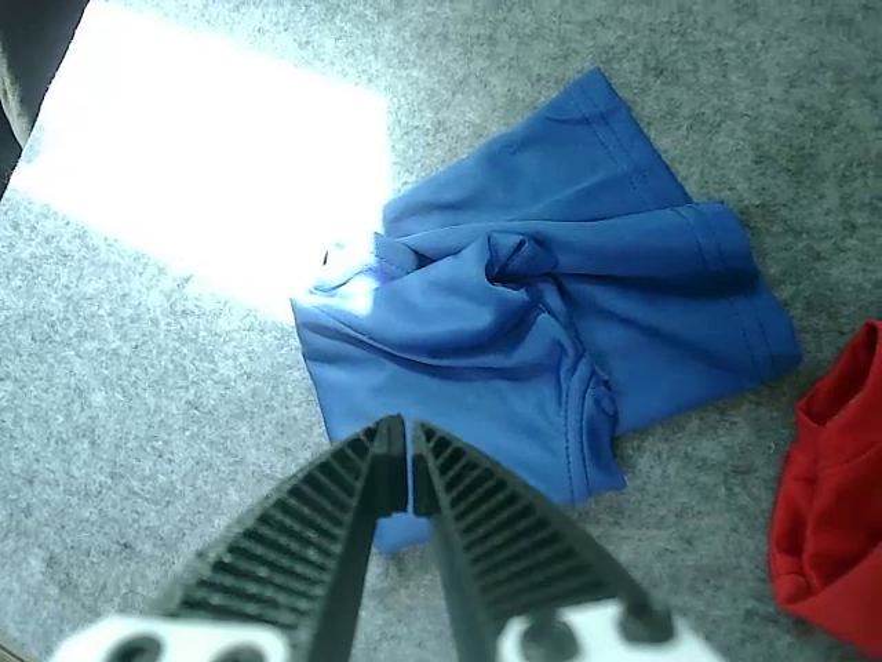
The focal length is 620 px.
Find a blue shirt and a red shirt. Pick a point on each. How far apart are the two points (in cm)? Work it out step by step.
Blue shirt: pixel (551, 331), depth ≈ 27.0 cm
Red shirt: pixel (833, 510), depth ≈ 24.2 cm
Offset across the image ≈ 12.5 cm
Depth offset = 27.0 − 24.2 = 2.8 cm
Distance = √(offset across the image² + depth offset²) = √(12.5² + 2.8²) = 12.8 cm
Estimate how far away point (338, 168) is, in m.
0.326
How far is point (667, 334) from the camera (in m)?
0.275
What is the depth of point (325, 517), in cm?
10.0
